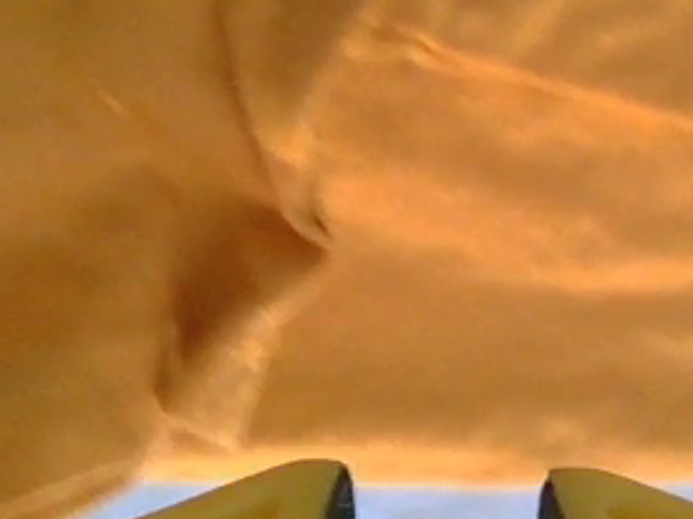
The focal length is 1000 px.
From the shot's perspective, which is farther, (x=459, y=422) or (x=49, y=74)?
(x=459, y=422)

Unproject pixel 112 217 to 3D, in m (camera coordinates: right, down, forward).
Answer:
(-0.036, -0.007, 0.156)

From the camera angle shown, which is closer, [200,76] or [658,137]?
[200,76]

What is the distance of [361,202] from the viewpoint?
17.5 centimetres

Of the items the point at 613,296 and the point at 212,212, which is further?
the point at 613,296

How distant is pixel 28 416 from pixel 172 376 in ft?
0.072

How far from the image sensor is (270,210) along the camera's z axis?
0.159m

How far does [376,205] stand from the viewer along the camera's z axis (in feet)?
0.578

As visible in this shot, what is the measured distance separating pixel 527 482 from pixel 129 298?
10.2 centimetres

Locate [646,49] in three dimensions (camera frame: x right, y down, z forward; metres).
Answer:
(0.058, -0.041, 0.186)

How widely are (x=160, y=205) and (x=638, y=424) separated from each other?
0.431 feet

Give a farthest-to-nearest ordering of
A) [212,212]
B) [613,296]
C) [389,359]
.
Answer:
[613,296]
[389,359]
[212,212]

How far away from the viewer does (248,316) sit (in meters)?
0.154

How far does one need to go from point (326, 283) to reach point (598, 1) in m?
0.071

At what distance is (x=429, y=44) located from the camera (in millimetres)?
164

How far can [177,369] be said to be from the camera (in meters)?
0.157

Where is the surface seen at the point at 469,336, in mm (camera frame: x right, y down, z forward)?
(25, 15, 198)

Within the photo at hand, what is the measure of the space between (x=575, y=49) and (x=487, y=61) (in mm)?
20

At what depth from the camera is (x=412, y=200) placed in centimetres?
17.9

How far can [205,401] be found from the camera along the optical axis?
15.7 cm

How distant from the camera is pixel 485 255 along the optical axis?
7.57 inches

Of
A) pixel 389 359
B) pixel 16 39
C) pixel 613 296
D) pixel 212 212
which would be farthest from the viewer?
pixel 613 296

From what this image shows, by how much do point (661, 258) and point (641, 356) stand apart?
0.079ft
